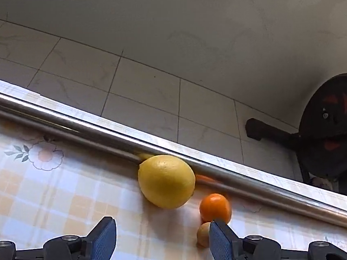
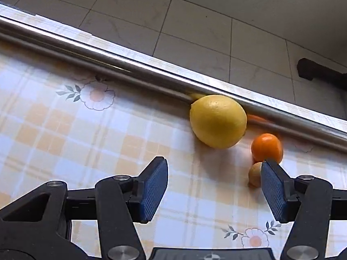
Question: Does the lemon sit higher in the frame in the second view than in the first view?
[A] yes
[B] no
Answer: [A] yes

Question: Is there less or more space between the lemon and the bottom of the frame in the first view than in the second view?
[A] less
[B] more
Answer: [A] less

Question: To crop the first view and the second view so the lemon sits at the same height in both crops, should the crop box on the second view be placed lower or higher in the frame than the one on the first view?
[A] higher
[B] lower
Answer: [A] higher

